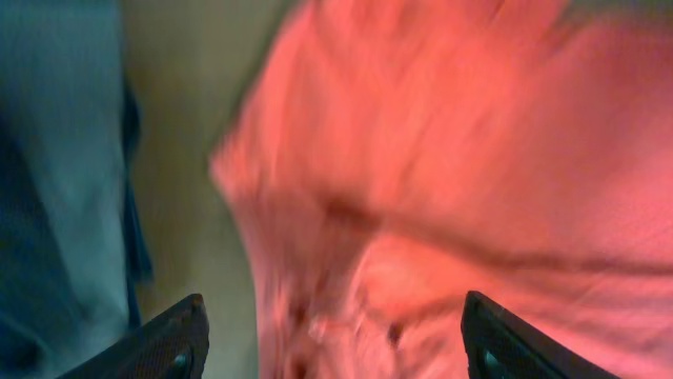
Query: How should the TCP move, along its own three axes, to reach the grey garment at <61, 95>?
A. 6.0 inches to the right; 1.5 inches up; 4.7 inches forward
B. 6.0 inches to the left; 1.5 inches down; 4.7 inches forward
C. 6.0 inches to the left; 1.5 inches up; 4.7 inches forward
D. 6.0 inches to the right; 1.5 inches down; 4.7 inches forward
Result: C
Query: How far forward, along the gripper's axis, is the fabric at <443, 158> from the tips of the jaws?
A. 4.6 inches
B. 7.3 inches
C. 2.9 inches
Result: B
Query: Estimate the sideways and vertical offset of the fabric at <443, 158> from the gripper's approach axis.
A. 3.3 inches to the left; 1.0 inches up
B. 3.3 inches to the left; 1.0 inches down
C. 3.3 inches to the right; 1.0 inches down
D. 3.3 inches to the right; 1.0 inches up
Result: C
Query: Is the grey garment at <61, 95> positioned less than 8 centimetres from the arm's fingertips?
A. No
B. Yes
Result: A
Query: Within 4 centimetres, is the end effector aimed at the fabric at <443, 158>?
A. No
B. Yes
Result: A
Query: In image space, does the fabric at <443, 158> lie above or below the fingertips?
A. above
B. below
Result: A
